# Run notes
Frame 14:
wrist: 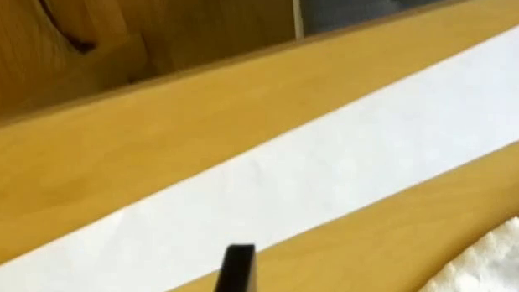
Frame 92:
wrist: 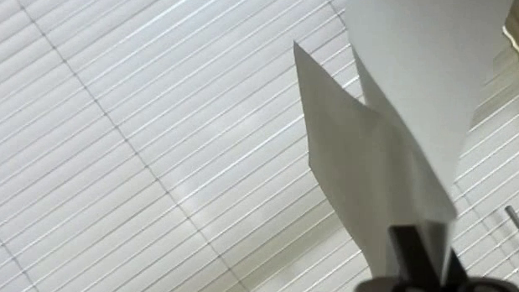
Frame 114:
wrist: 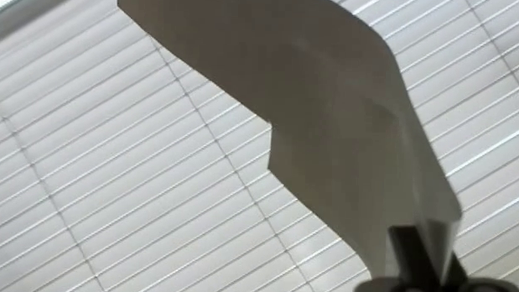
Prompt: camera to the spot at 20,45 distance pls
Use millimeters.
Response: 732mm

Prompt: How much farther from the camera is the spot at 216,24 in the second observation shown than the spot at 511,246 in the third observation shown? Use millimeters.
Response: 175mm

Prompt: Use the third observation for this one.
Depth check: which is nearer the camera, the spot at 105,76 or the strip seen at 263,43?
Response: the strip seen at 263,43

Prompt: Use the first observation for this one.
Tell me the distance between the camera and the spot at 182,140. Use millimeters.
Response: 422mm

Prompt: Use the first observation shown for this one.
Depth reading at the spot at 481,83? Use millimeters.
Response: 400mm

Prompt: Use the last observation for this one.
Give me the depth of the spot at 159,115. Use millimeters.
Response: 704mm

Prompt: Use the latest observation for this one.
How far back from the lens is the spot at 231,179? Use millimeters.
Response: 685mm

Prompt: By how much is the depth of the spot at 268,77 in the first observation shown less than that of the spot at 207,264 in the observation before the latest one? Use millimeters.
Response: 373mm

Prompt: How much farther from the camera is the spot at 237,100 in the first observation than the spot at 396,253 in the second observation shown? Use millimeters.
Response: 263mm

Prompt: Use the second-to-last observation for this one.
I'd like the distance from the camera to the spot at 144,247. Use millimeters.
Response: 779mm

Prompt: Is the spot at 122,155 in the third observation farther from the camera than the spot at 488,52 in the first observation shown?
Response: yes

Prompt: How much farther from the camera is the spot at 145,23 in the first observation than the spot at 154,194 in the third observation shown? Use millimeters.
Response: 455mm

